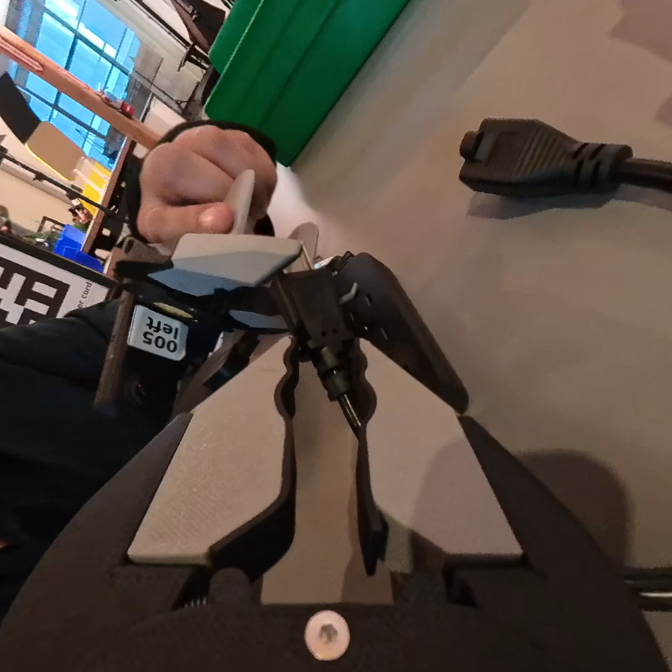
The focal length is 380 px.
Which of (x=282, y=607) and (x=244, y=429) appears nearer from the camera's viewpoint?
(x=282, y=607)

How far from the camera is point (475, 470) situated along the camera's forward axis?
78 mm

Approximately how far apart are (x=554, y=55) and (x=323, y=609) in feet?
0.906

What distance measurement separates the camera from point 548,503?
70 millimetres

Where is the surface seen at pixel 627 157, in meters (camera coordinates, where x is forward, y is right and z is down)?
(0.150, 0.107, -0.063)

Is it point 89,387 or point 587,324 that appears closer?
point 587,324

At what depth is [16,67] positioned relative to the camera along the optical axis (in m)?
4.463

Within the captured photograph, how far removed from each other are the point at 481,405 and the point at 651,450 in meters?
0.060

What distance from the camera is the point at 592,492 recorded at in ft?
0.406

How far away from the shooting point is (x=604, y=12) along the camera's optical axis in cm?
20.7

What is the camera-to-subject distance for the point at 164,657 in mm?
42

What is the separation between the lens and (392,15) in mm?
382

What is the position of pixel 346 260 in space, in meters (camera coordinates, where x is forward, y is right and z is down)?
(0.188, 0.004, -0.034)

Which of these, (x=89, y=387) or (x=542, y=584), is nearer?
(x=542, y=584)

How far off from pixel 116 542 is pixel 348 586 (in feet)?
0.501

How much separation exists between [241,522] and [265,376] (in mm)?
49

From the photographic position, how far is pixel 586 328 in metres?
0.149
